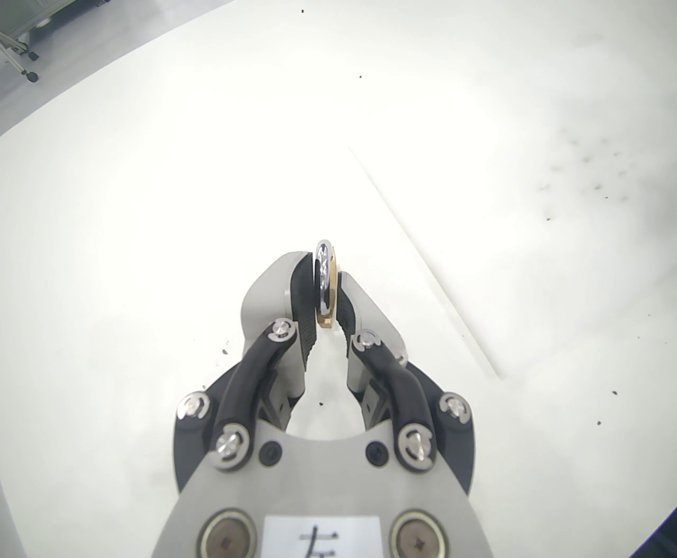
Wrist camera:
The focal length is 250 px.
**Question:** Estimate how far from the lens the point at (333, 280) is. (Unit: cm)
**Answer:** 11.2 centimeters

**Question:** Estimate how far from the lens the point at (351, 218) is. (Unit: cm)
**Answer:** 18.6 centimeters

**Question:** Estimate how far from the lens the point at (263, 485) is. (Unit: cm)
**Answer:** 5.4 centimeters

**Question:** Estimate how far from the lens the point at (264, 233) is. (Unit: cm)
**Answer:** 18.8 centimeters

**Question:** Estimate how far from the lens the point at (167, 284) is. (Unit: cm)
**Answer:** 18.4 centimeters

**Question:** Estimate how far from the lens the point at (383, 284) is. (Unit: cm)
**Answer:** 17.2 centimeters

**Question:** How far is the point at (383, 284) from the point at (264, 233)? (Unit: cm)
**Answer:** 9.5 centimeters

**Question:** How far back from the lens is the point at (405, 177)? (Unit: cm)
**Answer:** 19.1 centimeters

